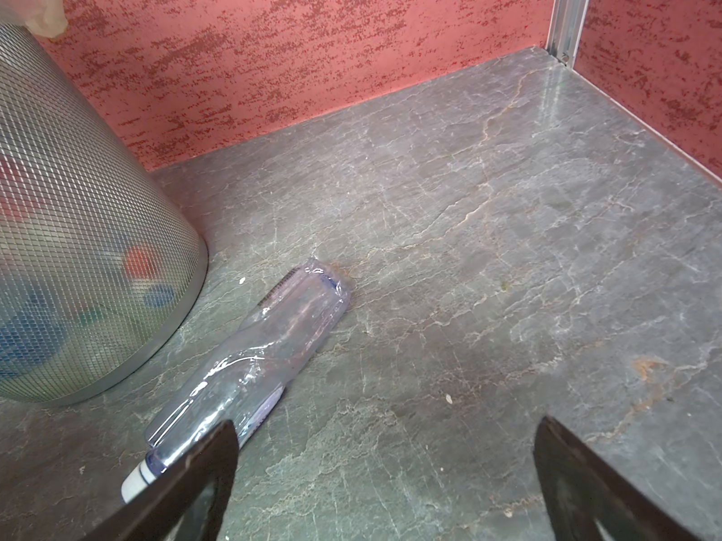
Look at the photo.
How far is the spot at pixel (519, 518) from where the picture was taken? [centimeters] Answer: 16.8 cm.
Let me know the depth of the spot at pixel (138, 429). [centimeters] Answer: 26.7 cm.
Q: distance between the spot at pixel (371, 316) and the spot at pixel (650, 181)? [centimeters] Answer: 28.0 cm.
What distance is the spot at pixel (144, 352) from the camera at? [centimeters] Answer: 29.7 cm.
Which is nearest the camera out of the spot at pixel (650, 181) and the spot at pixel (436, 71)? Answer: The spot at pixel (650, 181).
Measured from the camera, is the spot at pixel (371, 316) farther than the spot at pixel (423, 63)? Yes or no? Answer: No.
